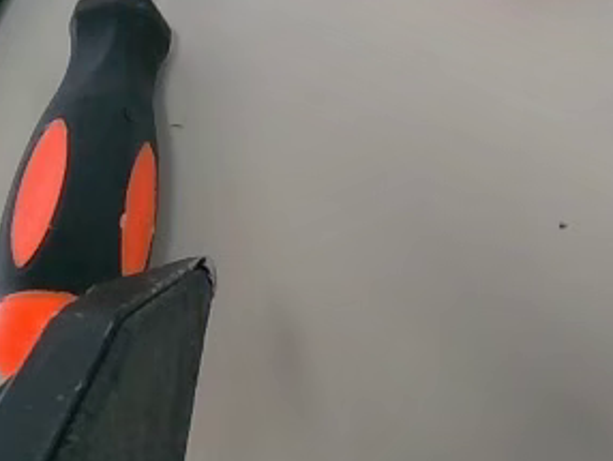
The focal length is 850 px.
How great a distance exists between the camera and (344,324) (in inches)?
4.98

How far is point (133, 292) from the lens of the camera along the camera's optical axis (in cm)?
8.5

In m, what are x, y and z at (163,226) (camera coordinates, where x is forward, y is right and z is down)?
(0.149, -0.024, -0.001)

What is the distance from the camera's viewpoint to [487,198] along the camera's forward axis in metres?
0.133

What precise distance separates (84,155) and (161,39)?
0.039 meters

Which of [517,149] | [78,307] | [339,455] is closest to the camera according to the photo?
[78,307]

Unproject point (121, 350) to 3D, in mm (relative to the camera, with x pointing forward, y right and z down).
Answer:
(77, -16, 11)

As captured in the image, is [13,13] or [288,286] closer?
[288,286]

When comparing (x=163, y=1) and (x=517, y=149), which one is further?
(x=163, y=1)

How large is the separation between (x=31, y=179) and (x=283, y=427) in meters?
0.058

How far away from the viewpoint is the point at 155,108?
0.549 ft

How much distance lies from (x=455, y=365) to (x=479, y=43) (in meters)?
0.066

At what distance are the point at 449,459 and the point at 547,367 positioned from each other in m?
0.019

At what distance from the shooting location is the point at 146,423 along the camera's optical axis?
0.082 metres

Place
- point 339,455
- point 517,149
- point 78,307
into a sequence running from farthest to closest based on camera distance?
1. point 517,149
2. point 339,455
3. point 78,307

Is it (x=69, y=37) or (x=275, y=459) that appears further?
(x=69, y=37)

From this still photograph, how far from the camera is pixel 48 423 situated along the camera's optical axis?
0.067 meters

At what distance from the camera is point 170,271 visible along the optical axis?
96 mm

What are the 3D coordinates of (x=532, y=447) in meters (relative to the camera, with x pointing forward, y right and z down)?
(0.108, 0.030, 0.029)

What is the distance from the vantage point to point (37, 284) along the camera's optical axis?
127 mm

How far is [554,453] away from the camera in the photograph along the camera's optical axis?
0.107 meters

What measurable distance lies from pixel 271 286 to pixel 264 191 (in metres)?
0.020

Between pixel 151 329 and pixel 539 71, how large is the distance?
0.299 ft
